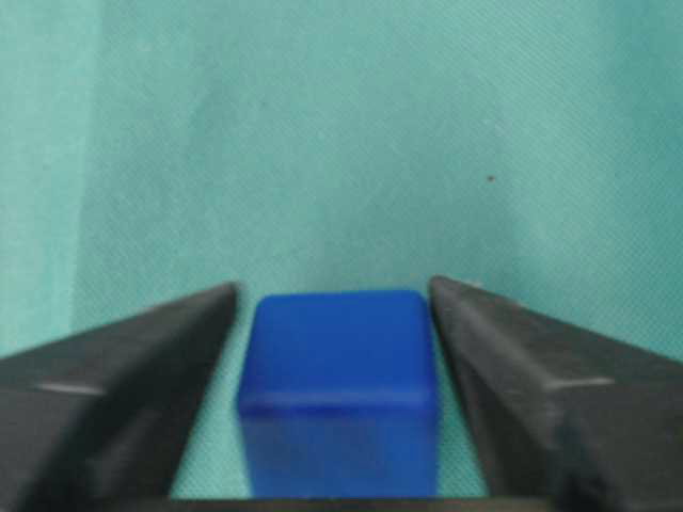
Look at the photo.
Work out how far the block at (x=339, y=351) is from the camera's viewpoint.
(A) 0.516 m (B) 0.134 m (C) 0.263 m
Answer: B
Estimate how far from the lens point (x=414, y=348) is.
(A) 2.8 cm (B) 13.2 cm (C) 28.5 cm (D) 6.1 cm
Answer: B
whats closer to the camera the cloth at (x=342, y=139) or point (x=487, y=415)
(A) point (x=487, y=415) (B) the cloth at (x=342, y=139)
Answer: A
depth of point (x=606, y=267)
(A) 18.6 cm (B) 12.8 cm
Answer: A
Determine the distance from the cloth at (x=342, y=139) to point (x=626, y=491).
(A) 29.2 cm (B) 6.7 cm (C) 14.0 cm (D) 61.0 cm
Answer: C
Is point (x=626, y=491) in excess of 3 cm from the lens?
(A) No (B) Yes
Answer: B
